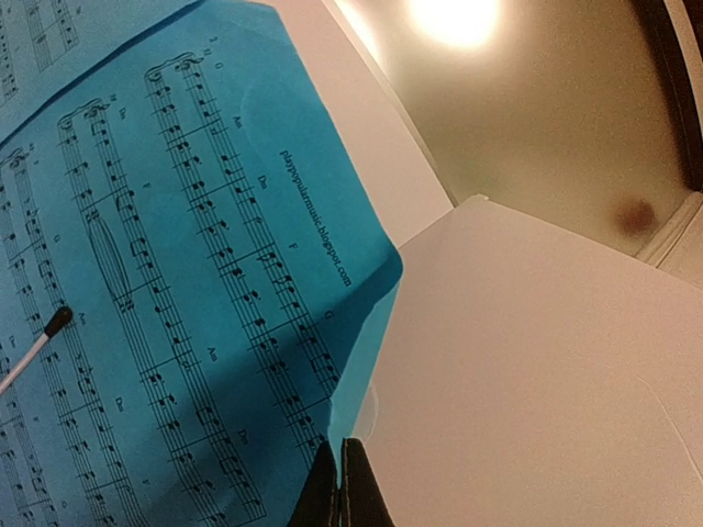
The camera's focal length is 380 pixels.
Input: Say which is nearer to the lens: the spot at (212, 383) or the spot at (626, 42).
Output: spot at (212, 383)
Input: Estimate the distance that separates the spot at (140, 88) and the spot at (638, 453). [cm]
Output: 37.3
Input: closest to cam between the spot at (638, 453) and the spot at (15, 292)?
Output: spot at (15, 292)
Input: At what distance from the camera does the spot at (140, 88) appear? [cm]
Output: 12.0
Input: Give me the range from the camera to the spot at (549, 343). [cm]
Output: 33.3
